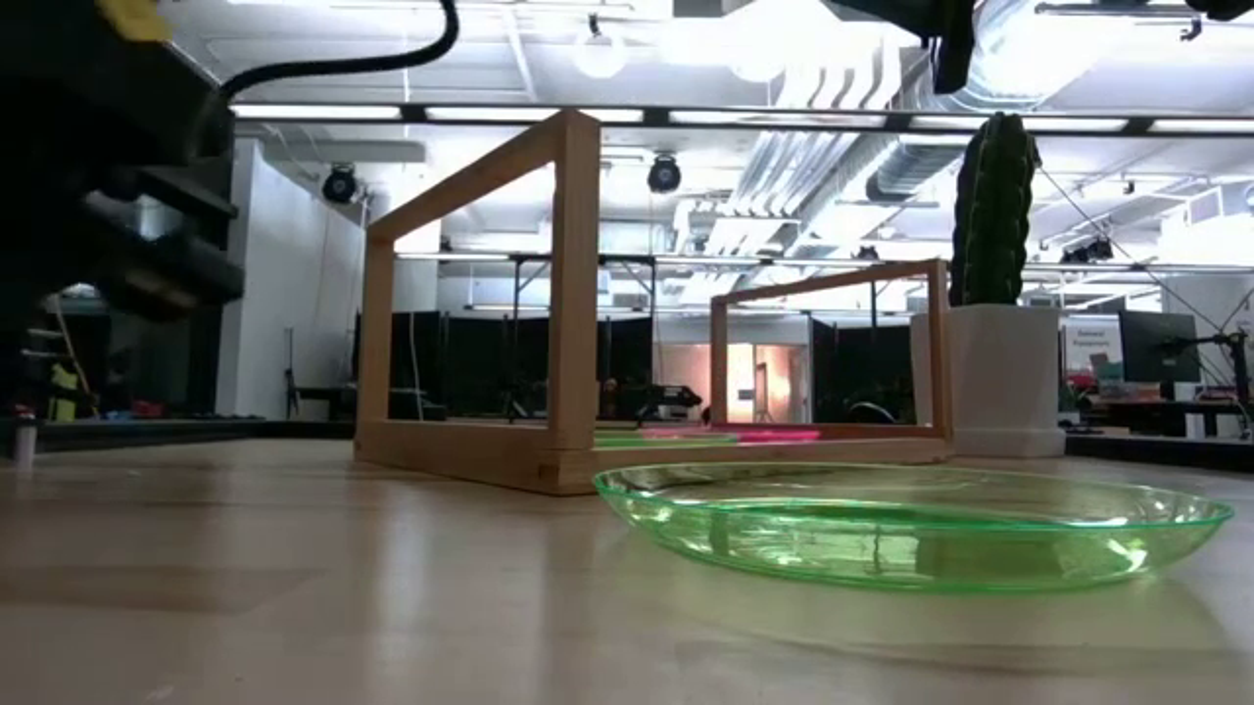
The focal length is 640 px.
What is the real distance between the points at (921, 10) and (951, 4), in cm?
3.2
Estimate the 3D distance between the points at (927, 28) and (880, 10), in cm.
3.2
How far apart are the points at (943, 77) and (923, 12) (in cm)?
4.6
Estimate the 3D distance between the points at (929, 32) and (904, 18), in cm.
2.5
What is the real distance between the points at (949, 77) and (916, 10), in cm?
5.1
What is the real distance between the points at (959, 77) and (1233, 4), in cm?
14.8
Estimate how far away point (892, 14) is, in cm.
41.1
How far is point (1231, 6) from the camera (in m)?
0.379
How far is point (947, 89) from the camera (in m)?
0.431
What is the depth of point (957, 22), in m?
0.421
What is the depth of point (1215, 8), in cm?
38.3
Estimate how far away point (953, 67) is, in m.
0.419
